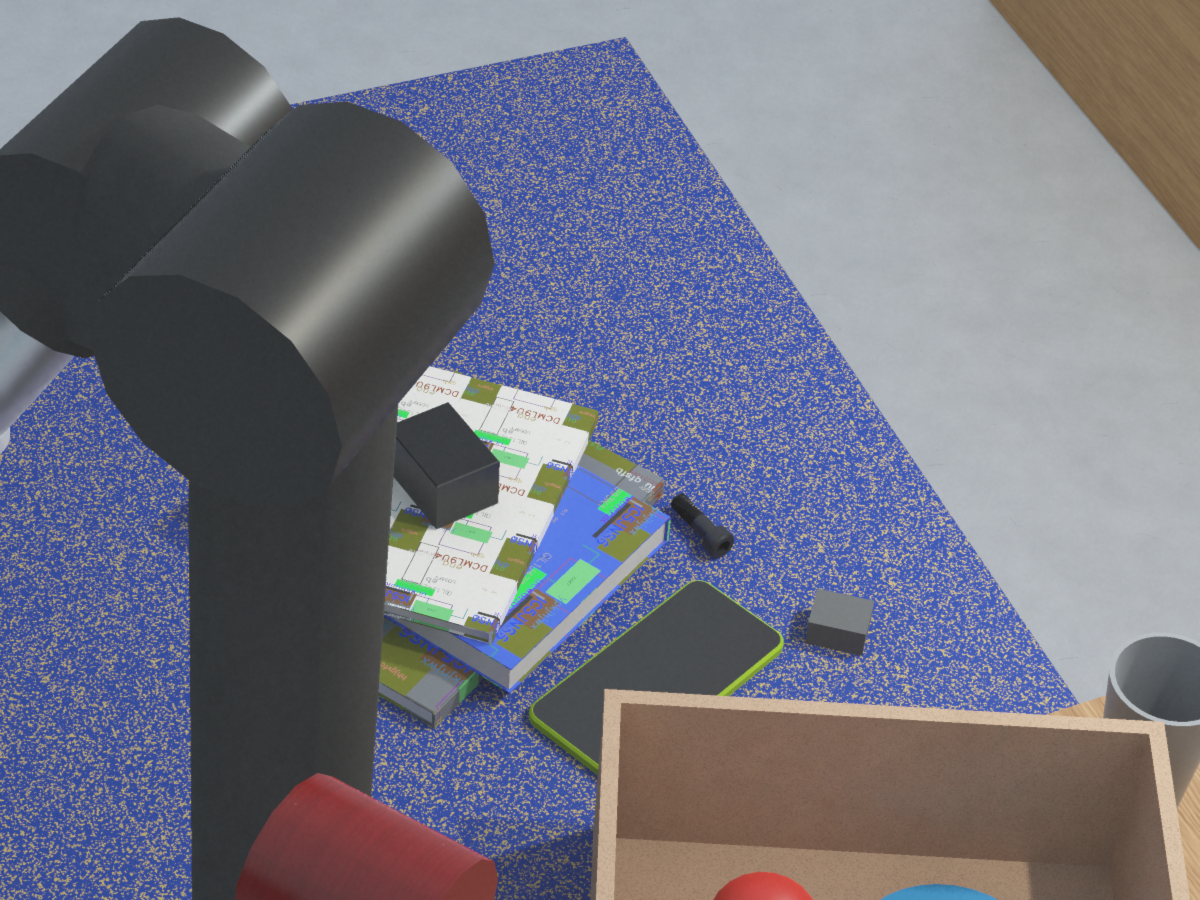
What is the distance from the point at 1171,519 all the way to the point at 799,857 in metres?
1.562

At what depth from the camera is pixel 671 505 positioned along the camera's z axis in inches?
67.93

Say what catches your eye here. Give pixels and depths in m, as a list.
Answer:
- bolt [704,527]: 1.705 m
- box [445,466]: 1.636 m

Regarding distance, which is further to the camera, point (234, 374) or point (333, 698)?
point (333, 698)

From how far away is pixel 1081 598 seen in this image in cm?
291.7

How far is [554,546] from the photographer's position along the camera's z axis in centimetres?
165.8

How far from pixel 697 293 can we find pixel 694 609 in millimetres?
300

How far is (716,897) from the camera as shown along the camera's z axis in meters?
1.430

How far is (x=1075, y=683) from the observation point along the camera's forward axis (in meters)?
2.831

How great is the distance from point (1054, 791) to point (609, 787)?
257mm

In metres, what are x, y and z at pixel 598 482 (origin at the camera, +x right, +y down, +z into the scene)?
(-0.001, 0.020, 1.699)

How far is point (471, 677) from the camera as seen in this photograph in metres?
1.610

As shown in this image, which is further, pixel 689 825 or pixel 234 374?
pixel 689 825

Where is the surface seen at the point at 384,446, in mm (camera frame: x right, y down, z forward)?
(-79, -1, 1003)

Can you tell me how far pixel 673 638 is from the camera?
64.82 inches

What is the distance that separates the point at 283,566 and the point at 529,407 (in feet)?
2.360

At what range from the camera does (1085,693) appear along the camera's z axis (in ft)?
9.257

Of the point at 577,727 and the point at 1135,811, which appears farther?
the point at 577,727
